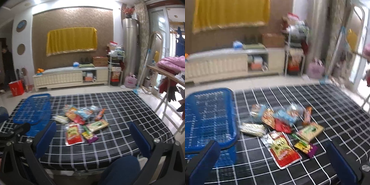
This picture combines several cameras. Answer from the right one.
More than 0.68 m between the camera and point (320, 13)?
Yes
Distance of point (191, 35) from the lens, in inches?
About 58.9 in.
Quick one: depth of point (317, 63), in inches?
I'd estimate 79.1 in.
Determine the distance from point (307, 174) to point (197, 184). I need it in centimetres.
Somewhere around 33.8 cm.
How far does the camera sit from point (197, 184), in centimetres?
The depth is 5.6 cm.
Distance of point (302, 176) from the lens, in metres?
The depth is 0.300 m.
